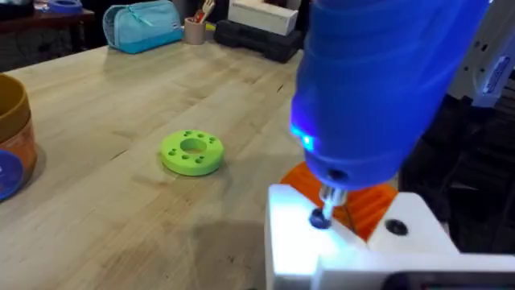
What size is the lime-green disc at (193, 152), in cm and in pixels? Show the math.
Actual size ~ 8.4 cm
Edges: (161, 152), (223, 152)
Size in pixels = 223 - 161 = 62 px
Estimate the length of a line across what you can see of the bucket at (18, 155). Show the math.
Actual size ~ 12.1 cm
Edges: (18, 81), (18, 189)
Size in pixels = 189 - 81 = 108 px
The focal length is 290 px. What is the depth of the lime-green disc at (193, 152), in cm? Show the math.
Distance from the camera = focal length * actual size / size in pixels = 290 * 8.4 / 62 = 39.3 cm
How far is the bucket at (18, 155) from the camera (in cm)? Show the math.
Distance from the camera = focal length * actual size / size in pixels = 290 * 12.1 / 108 = 32.5 cm
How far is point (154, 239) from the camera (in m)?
0.309
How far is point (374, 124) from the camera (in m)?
0.105
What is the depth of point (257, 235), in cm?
33.7
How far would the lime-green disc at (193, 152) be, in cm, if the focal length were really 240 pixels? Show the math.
Distance from the camera = focal length * actual size / size in pixels = 240 * 8.4 / 62 = 32.5 cm
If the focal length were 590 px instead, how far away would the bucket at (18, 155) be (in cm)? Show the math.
Distance from the camera = focal length * actual size / size in pixels = 590 * 12.1 / 108 = 66.1 cm
